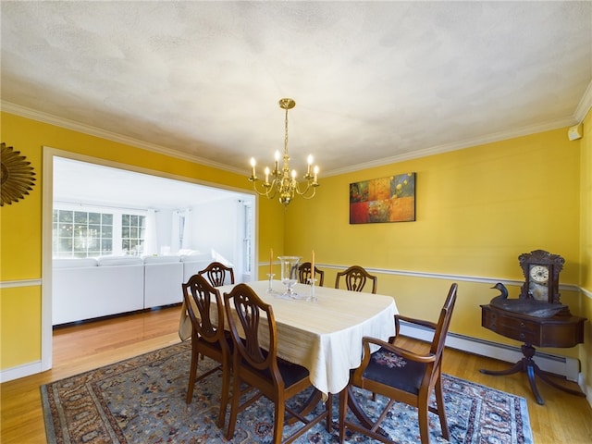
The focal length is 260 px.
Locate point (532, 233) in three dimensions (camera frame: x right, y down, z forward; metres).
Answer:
(2.42, 0.12, 2.64)

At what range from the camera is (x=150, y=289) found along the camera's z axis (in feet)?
15.0

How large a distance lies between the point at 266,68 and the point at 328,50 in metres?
0.43

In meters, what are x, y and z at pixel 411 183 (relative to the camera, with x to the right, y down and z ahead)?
(1.55, -0.52, 3.46)

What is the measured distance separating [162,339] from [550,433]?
3756 millimetres

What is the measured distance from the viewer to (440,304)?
3205mm

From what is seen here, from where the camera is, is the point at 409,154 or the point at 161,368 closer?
the point at 161,368

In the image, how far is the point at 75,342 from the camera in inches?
125

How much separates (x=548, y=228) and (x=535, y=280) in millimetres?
618

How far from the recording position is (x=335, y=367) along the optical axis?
4.56 feet

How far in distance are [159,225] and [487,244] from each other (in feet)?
28.4

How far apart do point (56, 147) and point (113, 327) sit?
2.57 m

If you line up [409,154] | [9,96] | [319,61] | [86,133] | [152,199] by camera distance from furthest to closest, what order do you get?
[152,199] > [409,154] > [86,133] > [9,96] > [319,61]

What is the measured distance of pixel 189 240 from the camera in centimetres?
811

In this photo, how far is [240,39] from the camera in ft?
4.87

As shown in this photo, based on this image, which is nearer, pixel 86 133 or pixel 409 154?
pixel 86 133

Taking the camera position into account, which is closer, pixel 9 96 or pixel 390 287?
pixel 9 96

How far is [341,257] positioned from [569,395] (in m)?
2.73

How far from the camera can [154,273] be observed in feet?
15.2

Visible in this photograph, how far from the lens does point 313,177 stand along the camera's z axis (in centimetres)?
235

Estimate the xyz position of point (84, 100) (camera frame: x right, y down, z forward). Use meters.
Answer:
(-1.80, -1.04, 2.20)

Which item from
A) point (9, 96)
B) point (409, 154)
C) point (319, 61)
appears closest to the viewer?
point (319, 61)

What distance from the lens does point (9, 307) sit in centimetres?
236
